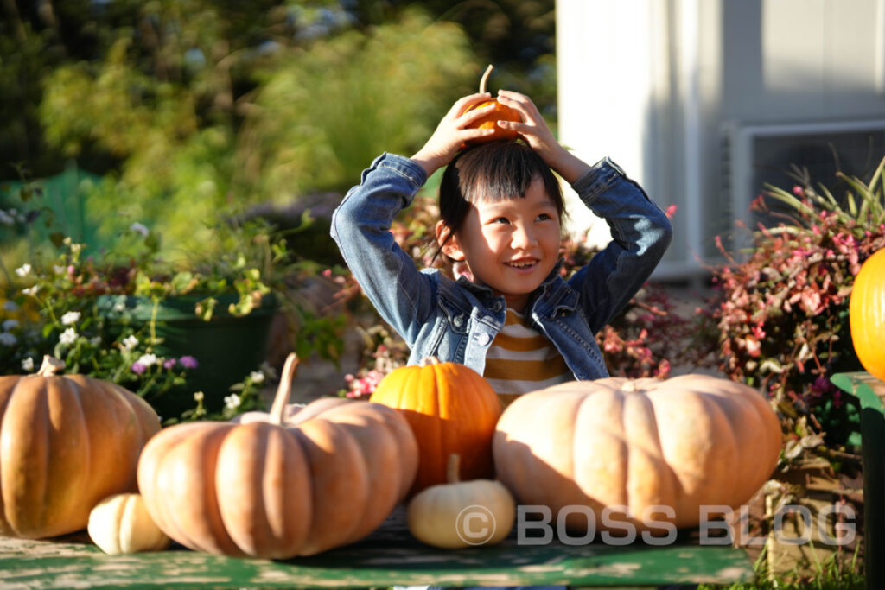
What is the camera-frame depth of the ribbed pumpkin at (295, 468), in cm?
127.9
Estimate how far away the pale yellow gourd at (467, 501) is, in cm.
135.4
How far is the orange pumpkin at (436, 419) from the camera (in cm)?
154.8
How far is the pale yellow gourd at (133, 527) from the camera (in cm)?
138.5
